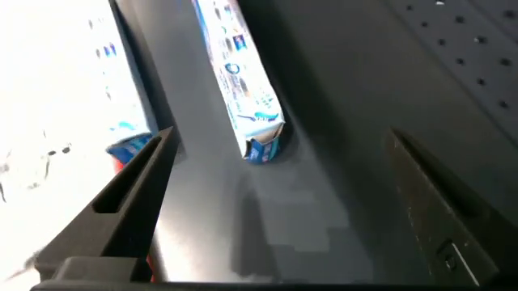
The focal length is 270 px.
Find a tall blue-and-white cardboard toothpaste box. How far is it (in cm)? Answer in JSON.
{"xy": [254, 109], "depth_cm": 18.8}
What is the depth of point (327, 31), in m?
0.272
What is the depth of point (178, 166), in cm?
21.6
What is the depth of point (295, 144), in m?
0.222
